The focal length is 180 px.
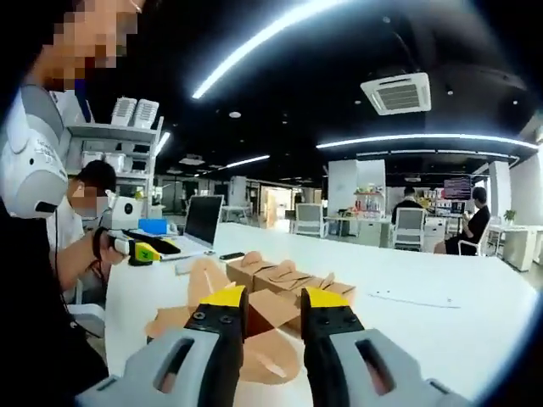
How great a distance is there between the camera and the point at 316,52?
1.414 m

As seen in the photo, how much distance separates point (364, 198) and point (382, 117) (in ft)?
5.886

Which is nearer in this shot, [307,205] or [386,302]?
[386,302]

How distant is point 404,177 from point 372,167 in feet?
7.326

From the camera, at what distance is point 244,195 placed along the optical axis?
528.6 centimetres

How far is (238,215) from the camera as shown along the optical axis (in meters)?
5.234

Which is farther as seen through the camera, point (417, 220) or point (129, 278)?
point (417, 220)

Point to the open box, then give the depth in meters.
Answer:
(255, 326), 0.222 meters

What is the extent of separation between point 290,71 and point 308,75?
0.784 feet

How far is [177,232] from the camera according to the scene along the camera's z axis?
1.070m

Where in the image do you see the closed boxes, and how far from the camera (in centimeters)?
(284, 278), 34.5 centimeters

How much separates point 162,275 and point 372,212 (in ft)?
11.999

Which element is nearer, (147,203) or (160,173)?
(147,203)

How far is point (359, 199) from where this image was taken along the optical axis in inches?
143.30

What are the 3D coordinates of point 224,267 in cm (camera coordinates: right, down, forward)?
(-17.6, 22.4, 59.2)

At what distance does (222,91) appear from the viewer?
7.520 ft

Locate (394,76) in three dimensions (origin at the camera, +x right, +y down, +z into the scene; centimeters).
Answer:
(134.3, -143.2, 126.9)

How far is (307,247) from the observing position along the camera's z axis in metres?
0.964

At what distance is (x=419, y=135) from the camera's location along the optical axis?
2.433 m
